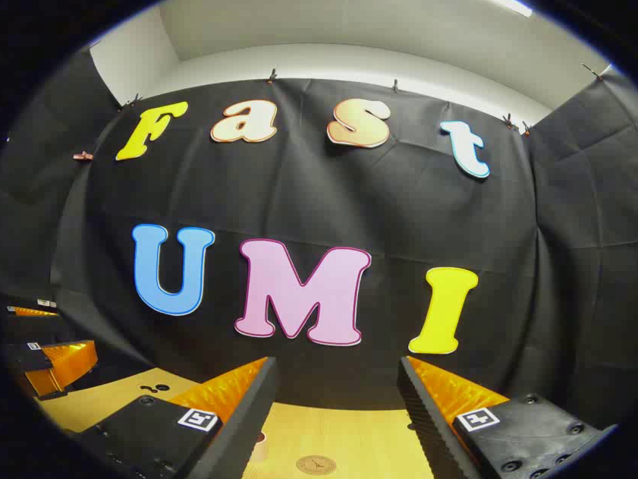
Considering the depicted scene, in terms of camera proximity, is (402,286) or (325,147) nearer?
(402,286)

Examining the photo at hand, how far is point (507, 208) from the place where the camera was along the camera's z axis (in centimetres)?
65.7

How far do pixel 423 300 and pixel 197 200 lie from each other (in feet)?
2.55

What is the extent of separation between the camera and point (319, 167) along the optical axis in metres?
0.72

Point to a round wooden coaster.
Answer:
(315, 464)

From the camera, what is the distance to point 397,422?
1.718 feet

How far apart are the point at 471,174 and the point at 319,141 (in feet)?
1.75

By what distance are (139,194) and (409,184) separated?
0.94 metres

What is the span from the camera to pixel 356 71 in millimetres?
900

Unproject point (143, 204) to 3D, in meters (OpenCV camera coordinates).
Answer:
(-0.639, -0.153, 0.708)

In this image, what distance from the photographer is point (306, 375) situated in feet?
2.05

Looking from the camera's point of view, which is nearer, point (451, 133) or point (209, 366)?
point (209, 366)

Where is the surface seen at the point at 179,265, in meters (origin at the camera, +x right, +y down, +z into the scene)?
(-0.443, 0.085, 0.679)

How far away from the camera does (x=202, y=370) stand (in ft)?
2.15

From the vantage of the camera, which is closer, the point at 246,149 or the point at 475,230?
the point at 475,230

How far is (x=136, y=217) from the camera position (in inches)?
27.63

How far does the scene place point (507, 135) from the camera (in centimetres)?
72.6

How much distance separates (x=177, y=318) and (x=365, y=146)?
88.1 cm
